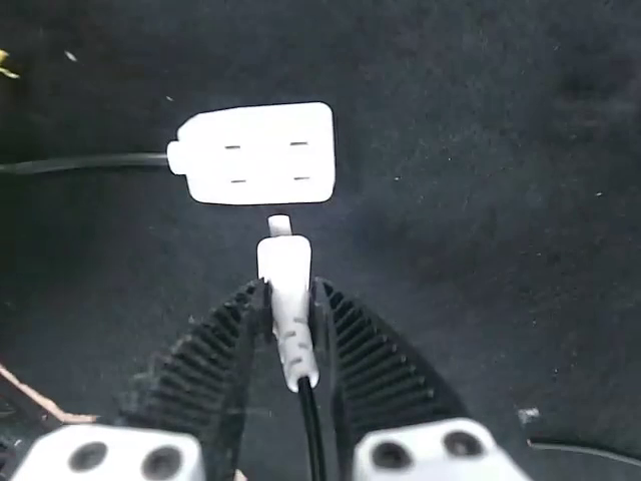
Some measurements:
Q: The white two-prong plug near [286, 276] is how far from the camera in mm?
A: 132
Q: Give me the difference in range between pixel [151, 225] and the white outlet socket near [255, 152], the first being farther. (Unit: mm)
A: 36
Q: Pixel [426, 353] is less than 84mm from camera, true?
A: Nope.
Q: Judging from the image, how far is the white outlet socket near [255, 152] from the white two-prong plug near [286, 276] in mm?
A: 42
